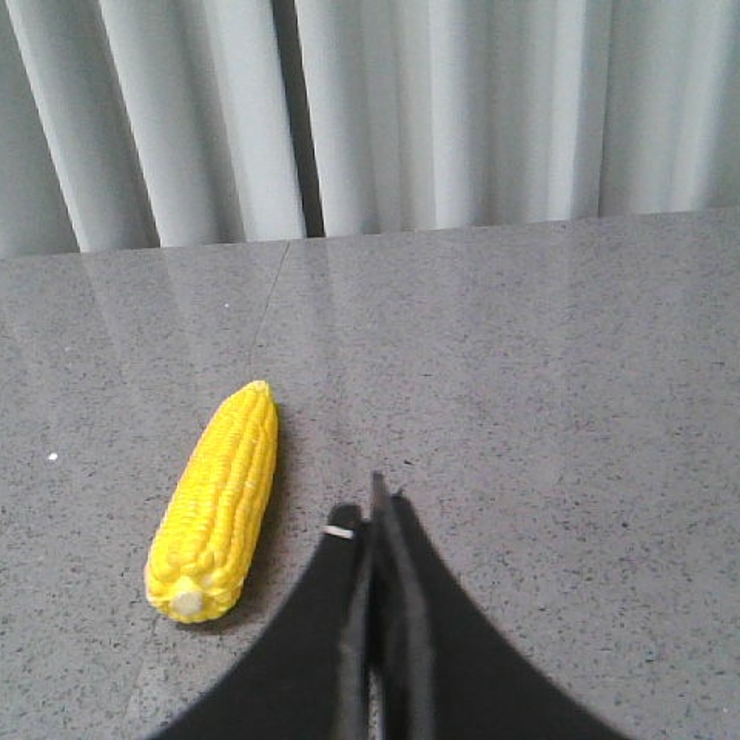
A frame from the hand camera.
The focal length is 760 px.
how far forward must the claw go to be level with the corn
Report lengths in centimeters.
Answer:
Close to 19.8 cm.
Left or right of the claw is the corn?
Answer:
Left, no doubt.
